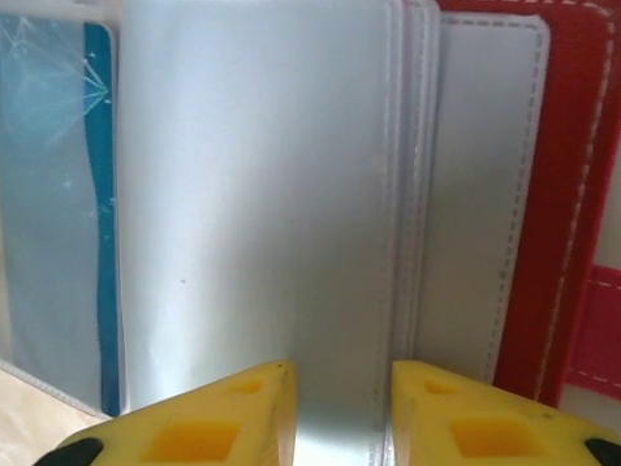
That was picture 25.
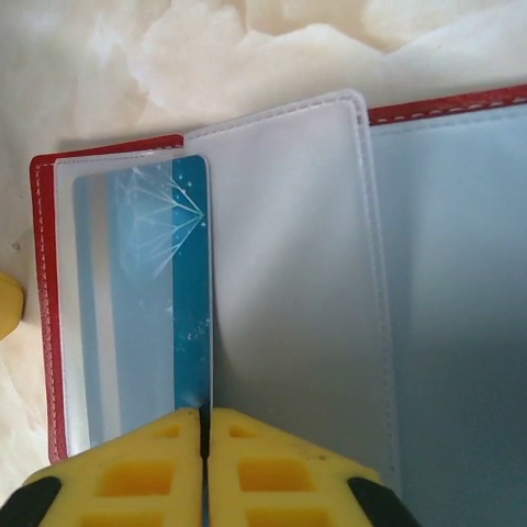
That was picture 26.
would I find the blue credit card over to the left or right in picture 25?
Left
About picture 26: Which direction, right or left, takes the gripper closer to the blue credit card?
Left
